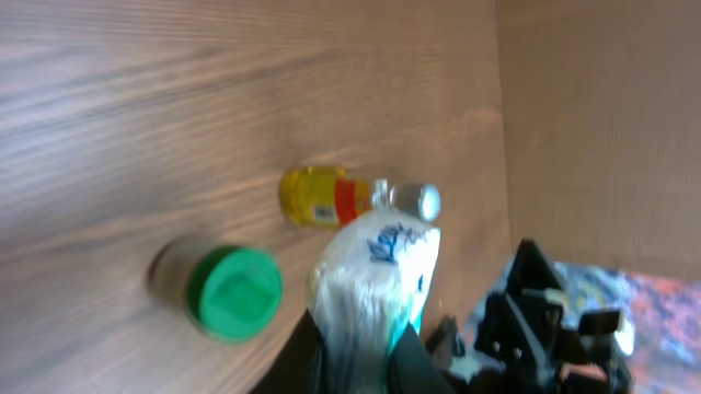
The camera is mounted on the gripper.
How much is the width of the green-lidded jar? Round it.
0.06m
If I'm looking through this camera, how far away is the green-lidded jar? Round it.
0.24m
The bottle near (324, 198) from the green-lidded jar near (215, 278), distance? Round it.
0.13m
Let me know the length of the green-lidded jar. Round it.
0.11m
